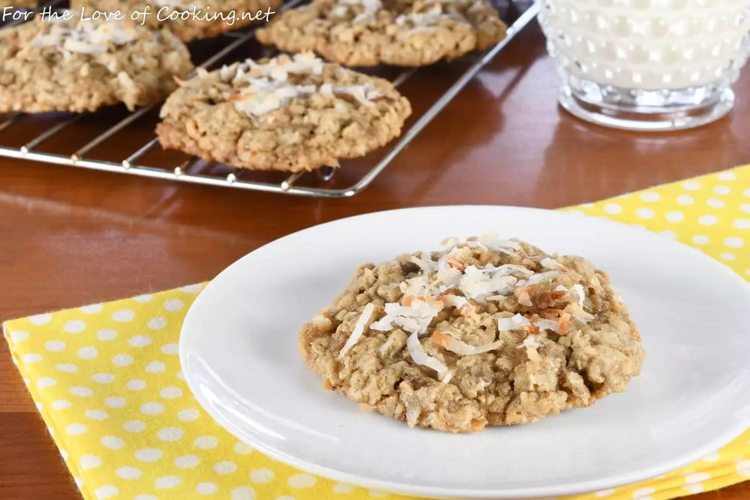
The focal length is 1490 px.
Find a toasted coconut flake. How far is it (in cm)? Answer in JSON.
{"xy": [409, 315], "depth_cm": 37.6}
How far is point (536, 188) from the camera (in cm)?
53.9
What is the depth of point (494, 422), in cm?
35.3
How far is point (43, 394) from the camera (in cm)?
39.9
